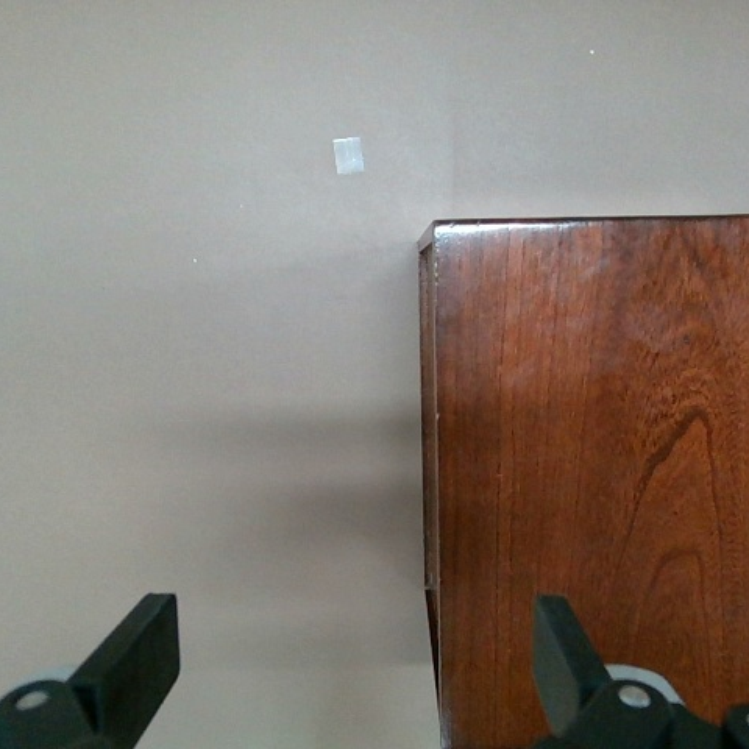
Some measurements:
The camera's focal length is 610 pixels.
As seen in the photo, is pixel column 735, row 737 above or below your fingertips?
below
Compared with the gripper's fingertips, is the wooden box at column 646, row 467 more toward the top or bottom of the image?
top
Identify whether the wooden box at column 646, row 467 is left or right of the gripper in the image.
right
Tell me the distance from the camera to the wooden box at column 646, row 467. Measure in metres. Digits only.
0.368
